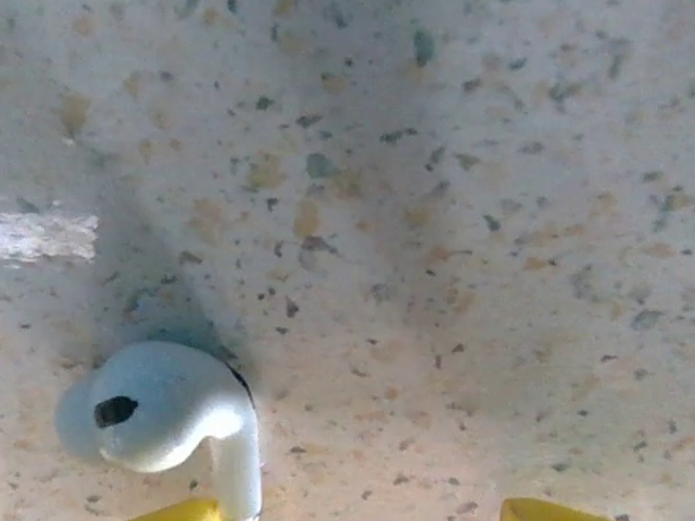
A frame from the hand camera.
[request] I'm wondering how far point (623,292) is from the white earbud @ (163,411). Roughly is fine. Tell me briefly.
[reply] Somewhere around 0.06 m.
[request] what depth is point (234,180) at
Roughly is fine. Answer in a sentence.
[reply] It's about 0.07 m away.
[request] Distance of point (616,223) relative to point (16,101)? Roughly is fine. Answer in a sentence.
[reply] It's about 0.07 m.
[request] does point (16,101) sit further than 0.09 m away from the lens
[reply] No.
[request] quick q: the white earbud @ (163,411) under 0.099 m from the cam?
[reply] Yes.
